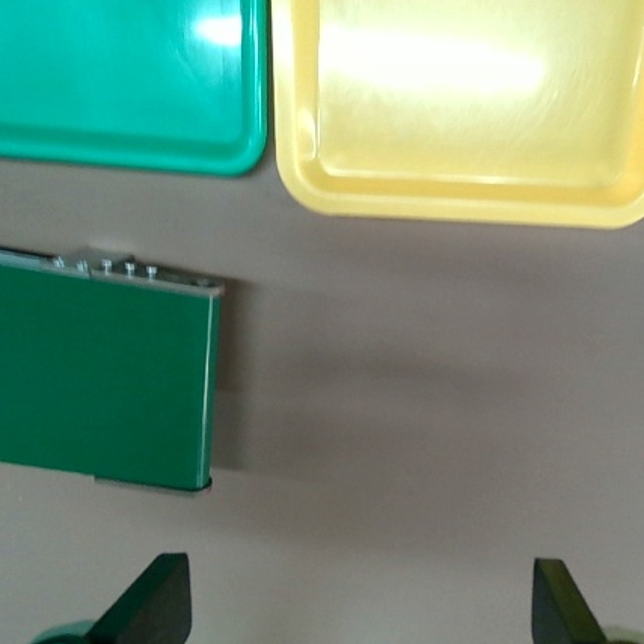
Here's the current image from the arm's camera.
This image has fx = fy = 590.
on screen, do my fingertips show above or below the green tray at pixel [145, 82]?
In the picture, the fingertips are below the green tray at pixel [145, 82].
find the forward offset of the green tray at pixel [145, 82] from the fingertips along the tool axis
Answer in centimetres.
Around 26.0 centimetres to go.
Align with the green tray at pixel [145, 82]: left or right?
Hmm, left.
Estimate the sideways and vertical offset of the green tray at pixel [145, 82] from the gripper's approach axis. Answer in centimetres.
Move the gripper 16.4 centimetres to the left and 22.1 centimetres up.
